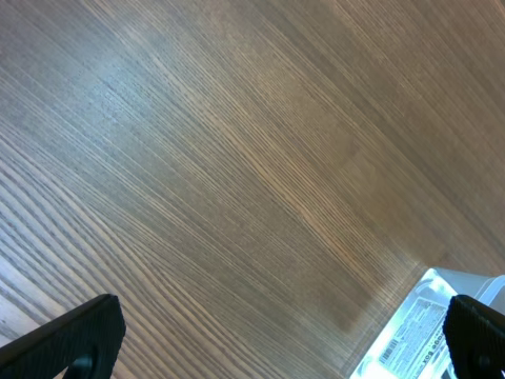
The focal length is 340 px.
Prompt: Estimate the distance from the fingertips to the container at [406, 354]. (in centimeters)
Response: 27.0 cm

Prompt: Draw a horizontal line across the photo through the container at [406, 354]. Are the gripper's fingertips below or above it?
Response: above

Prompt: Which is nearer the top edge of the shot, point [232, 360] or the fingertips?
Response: the fingertips

